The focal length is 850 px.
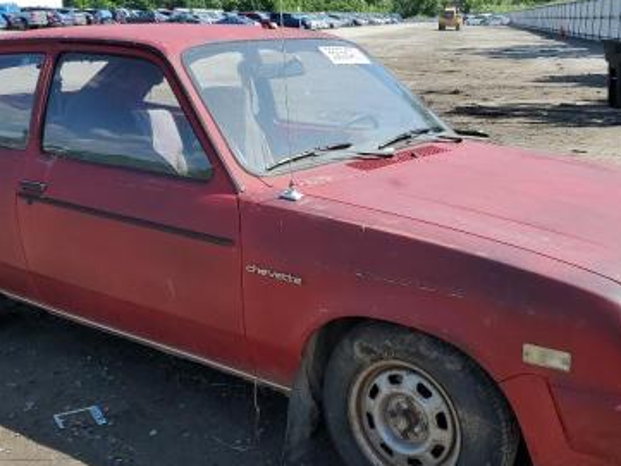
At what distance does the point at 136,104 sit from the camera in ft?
12.3

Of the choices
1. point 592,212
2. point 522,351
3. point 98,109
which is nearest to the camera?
point 522,351

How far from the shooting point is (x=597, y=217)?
10.2 ft

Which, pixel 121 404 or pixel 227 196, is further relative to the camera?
pixel 121 404

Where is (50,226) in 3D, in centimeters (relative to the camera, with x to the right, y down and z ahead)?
(-122, -3, 396)

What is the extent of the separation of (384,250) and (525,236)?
1.55 feet

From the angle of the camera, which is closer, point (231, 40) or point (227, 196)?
point (227, 196)

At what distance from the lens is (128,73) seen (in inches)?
150

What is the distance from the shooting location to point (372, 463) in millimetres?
3166

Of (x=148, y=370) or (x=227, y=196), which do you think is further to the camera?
(x=148, y=370)

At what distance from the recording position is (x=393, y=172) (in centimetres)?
353

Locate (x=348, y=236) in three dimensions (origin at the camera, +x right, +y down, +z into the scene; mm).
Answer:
(132, 12, 2966)

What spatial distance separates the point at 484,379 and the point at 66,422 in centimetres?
202

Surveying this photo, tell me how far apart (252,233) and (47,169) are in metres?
1.31

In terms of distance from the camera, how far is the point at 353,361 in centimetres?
307

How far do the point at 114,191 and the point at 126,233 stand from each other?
0.19 metres

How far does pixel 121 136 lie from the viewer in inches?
149

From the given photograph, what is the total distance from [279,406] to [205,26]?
188 cm

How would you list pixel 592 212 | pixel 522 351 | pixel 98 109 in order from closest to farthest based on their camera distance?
pixel 522 351 < pixel 592 212 < pixel 98 109

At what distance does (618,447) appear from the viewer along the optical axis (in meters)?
2.56

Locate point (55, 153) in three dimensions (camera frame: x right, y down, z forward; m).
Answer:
(-1.20, -0.37, 3.98)

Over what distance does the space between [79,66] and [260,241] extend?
152cm

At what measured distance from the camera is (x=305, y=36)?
432 cm
